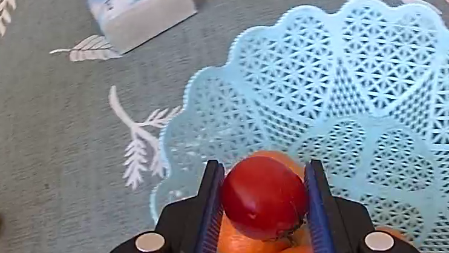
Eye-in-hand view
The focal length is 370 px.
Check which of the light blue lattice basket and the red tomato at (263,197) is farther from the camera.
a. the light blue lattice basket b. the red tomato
a.
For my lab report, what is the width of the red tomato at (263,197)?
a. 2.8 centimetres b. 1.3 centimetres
a.
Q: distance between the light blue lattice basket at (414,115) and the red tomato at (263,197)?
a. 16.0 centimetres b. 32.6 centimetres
a.
